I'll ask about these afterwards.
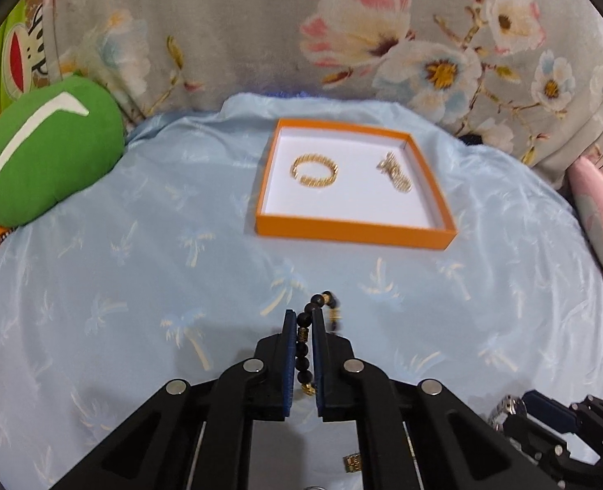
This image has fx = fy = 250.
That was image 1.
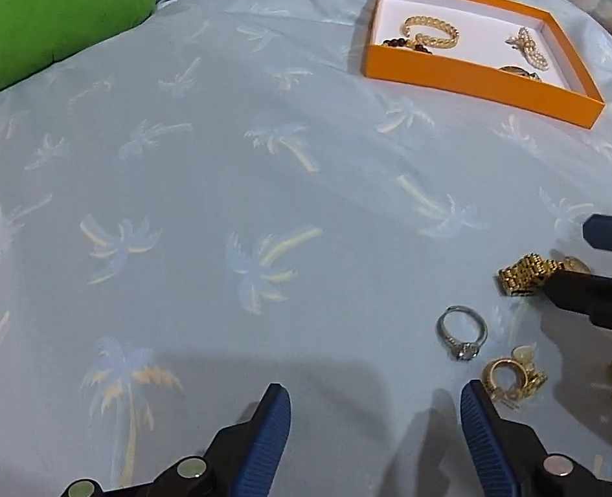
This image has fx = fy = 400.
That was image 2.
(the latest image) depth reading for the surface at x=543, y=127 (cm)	26.4
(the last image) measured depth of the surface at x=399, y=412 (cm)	12.7
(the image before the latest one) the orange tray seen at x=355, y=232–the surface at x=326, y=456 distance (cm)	18.9
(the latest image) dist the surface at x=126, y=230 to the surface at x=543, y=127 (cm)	29.8
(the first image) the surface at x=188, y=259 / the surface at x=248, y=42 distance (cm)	35.9
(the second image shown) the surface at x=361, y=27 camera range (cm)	36.9
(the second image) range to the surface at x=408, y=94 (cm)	27.7
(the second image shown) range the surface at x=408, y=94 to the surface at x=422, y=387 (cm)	22.3
